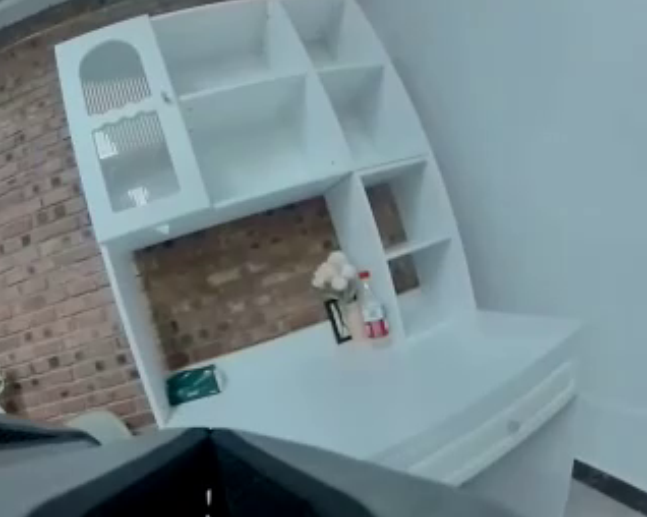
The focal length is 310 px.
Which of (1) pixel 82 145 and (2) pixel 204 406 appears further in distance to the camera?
(2) pixel 204 406

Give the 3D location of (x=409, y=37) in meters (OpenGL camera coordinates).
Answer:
(0.437, 0.948, -1.253)

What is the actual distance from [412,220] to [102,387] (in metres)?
1.311

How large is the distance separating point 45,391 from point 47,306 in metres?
0.342

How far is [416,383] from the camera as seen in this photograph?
0.689m

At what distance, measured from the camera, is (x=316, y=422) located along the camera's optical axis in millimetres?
615

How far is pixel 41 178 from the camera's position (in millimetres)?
811

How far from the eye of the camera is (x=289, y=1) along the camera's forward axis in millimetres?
913

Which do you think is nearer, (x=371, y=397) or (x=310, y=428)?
(x=310, y=428)

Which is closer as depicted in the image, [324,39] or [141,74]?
[141,74]

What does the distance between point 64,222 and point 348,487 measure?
122.8 cm

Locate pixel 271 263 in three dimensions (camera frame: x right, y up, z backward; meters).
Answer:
(-0.187, -0.018, -1.127)

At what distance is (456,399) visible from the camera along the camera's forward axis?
585 millimetres

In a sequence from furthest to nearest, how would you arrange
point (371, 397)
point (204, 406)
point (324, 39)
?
point (324, 39) → point (204, 406) → point (371, 397)

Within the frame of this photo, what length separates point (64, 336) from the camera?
81.0cm

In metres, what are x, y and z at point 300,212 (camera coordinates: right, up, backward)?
(-0.085, 0.175, -1.184)

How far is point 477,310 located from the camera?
3.435 feet

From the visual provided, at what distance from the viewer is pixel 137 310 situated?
79.8 cm

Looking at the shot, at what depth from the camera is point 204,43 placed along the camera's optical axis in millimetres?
935

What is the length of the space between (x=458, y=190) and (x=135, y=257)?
133.8cm

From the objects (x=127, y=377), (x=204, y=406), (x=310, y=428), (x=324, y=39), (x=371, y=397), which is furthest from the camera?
(x=324, y=39)

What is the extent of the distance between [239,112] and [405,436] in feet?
3.273

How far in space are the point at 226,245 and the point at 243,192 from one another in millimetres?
202
